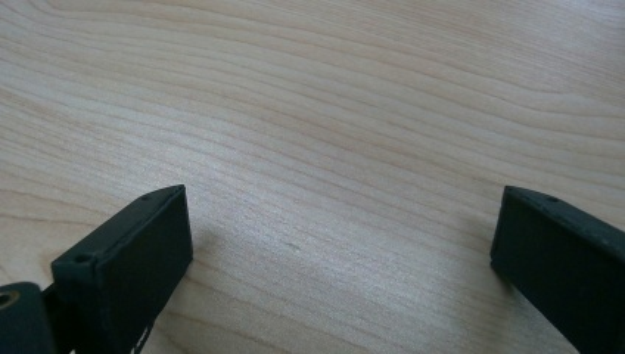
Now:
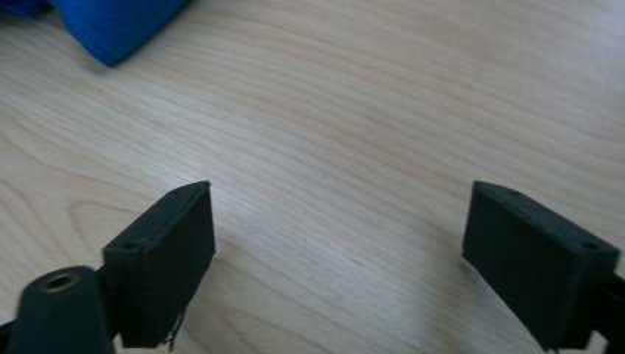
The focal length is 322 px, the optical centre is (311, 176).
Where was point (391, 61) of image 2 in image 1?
[324, 33]
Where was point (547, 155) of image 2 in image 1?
[488, 114]
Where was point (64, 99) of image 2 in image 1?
out of view
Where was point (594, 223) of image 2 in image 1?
[536, 178]
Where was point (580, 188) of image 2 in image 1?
[521, 144]
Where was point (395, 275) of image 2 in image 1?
[334, 254]
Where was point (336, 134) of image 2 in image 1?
[268, 115]
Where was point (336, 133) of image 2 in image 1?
[268, 114]
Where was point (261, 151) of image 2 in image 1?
[188, 140]
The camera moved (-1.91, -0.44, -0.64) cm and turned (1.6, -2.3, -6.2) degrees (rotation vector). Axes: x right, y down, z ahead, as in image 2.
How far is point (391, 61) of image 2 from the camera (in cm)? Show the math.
Same point in image 1: (324, 33)
Lens distortion: small
Without the rotation = (324, 33) rotated by (-1.6, 2.3, 6.2) degrees = (351, 46)
Parallax in x = 351 − 391 = -40 px
Pixels from centre = 351 − 311 = 40 px
Depth = (focal length × move right − pixels from centre × move ahead) ÷ parallax = (322 × (-1.91) − 40 × (-0.64)) ÷ (-40) = (-615.02 − (-25.6)) ÷ (-40) = -589.42 ÷ (-40) = 14.7 cm
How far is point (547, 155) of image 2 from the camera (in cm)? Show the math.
Same point in image 1: (488, 114)
Lens distortion: small
Without the rotation = (488, 114) rotated by (-1.6, 2.3, 6.2) degrees = (510, 142)
Parallax in x = 510 − 547 = -37 px
Pixels from centre = 510 − 311 = 199 px
Depth = (focal length × move right − pixels from centre × move ahead) ÷ parallax = (322 × (-1.91) − 199 × (-0.64)) ÷ (-37) = (-615.02 − (-127.36)) ÷ (-37) = -487.66 ÷ (-37) = 13.2 cm
